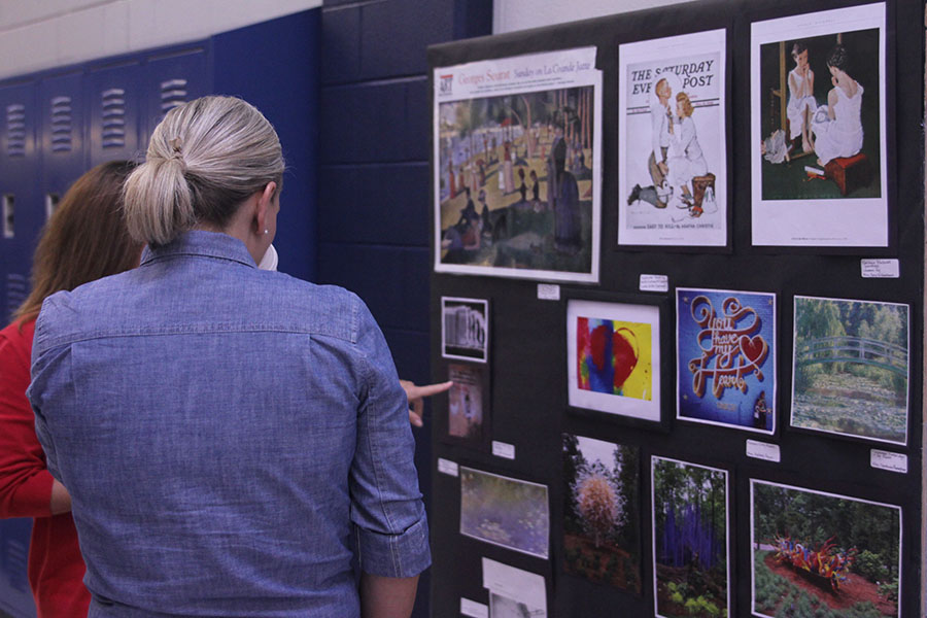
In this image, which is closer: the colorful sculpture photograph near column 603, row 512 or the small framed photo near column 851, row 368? small framed photo
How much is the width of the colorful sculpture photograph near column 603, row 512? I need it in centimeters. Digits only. 13.8
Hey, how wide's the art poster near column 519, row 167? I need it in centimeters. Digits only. 42.7
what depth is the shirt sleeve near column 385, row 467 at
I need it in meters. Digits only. 1.687
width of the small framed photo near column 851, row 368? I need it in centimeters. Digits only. 19.1
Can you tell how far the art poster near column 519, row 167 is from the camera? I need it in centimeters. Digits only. 250.5
